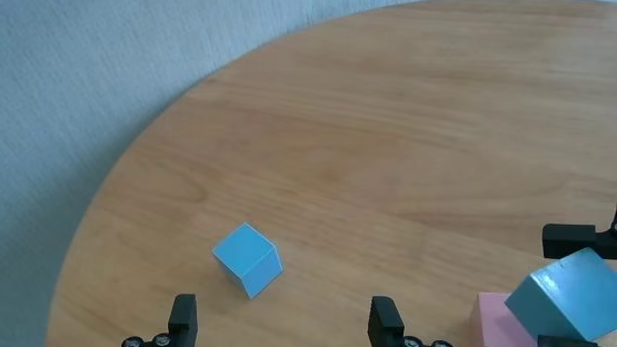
<question>What gripper opening do I need for the free blue cube @ <247, 258>?</question>
<answer>The free blue cube @ <247, 258>: about 4.2 cm.</answer>
<question>Range to the pink cube @ <503, 334>?</question>
<answer>21.2 cm.</answer>
<question>Roughly how far is the pink cube @ <503, 334> from the free blue cube @ <247, 258> in the actual scene?</question>
<answer>14.4 cm or so.</answer>
<question>Looking at this photo, what's the depth of the free blue cube @ <247, 258>?</question>
<answer>About 27.3 cm.</answer>
